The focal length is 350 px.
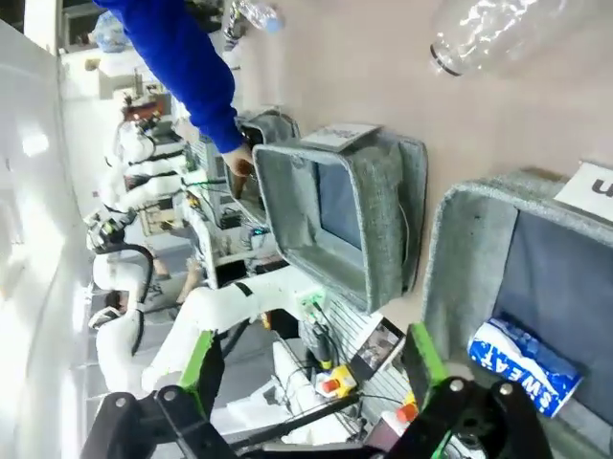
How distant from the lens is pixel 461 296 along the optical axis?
1.188 ft

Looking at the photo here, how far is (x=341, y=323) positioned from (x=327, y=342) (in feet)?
0.389

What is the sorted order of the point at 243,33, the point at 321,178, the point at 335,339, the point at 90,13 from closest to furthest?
the point at 321,178, the point at 243,33, the point at 335,339, the point at 90,13

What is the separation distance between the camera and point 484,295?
34.7 cm

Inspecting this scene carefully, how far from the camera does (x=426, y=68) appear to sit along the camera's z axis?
35.4cm

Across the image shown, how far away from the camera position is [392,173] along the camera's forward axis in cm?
37.9

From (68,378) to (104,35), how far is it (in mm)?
3742

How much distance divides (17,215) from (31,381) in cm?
168.4

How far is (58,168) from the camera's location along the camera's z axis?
411.0 centimetres

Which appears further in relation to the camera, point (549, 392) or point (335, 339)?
point (335, 339)

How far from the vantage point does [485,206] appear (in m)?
0.314

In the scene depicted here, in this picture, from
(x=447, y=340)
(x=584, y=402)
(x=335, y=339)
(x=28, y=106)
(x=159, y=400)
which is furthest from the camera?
(x=28, y=106)

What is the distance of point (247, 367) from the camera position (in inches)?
151.53

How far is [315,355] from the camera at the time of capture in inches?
45.10

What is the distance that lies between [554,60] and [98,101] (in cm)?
573.6

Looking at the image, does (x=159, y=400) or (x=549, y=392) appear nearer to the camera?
(x=159, y=400)

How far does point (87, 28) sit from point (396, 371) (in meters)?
5.765

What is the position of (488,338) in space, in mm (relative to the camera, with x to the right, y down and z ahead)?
(183, 104, 304)

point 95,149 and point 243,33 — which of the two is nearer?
point 243,33

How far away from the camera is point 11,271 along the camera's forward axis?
7.784 feet

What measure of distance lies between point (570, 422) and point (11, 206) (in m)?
4.029

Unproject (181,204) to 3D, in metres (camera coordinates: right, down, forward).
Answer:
(-1.135, -0.289, 2.983)

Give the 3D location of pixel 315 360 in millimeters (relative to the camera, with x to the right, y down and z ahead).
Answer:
(32, 443, 1177)
